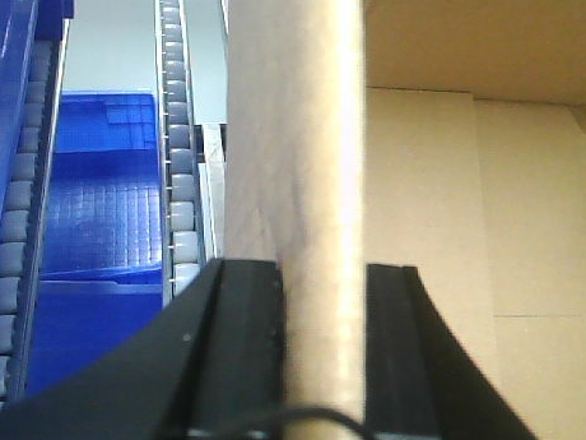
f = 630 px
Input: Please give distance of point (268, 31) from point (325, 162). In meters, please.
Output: 0.060 meters
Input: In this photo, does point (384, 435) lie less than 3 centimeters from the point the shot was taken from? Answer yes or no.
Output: no
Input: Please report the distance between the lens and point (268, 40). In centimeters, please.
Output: 14.0 centimeters
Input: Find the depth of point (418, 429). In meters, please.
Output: 0.077 meters
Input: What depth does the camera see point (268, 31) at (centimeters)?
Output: 14.1 centimeters
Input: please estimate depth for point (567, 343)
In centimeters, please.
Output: 35.2 centimeters
